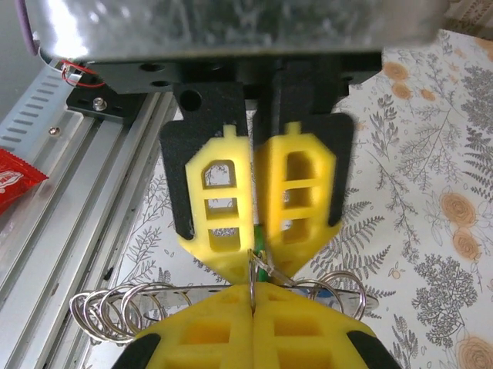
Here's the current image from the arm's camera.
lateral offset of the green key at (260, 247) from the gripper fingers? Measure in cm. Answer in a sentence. It's 0.3 cm right.
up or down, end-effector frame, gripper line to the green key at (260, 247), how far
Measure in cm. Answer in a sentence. You need 0.4 cm up.
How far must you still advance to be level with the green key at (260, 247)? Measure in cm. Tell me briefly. 2.1 cm.
